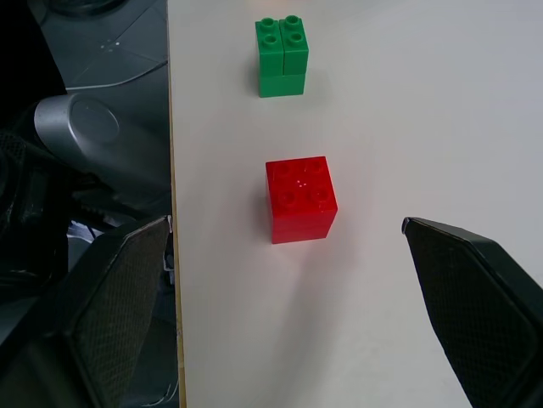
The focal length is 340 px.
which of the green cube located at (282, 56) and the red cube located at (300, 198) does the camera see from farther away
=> green cube
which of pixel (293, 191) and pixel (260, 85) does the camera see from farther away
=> pixel (260, 85)
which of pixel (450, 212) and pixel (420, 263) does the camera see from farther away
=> pixel (450, 212)
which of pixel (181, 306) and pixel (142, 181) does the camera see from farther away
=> pixel (142, 181)
